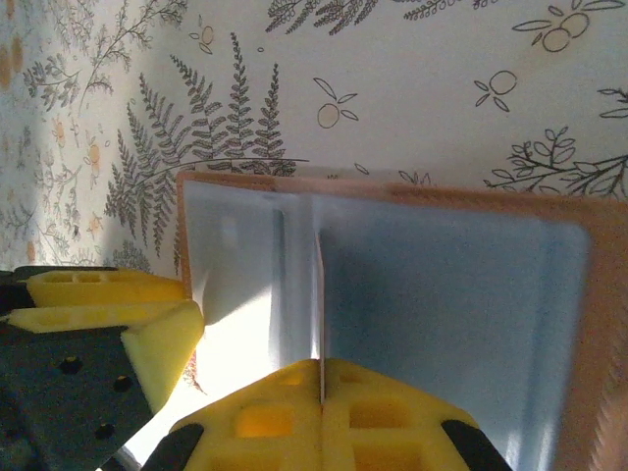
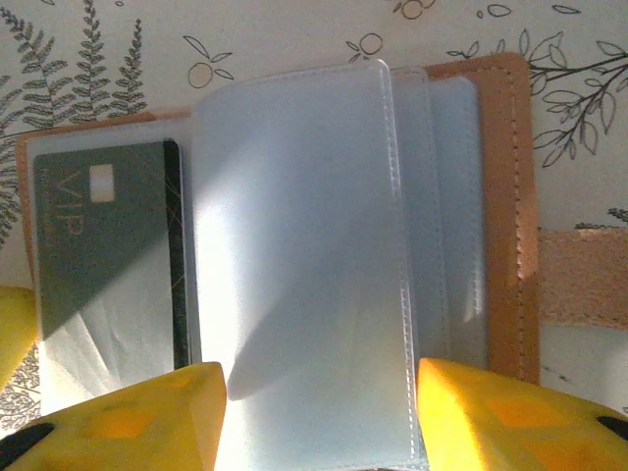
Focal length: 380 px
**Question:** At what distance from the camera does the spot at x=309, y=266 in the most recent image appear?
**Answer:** 9.5 cm

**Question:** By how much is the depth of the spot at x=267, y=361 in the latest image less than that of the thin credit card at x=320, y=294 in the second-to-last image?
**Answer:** 2.2 cm

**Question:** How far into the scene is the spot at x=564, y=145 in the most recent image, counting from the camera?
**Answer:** 8.7 cm

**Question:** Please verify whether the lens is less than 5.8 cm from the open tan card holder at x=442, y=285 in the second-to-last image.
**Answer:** no

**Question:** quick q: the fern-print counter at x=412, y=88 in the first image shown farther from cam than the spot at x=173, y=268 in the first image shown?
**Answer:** no

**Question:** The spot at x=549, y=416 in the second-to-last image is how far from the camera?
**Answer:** 8.5 cm

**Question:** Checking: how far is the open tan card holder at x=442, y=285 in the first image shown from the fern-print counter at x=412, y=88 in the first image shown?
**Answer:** 5.4 cm

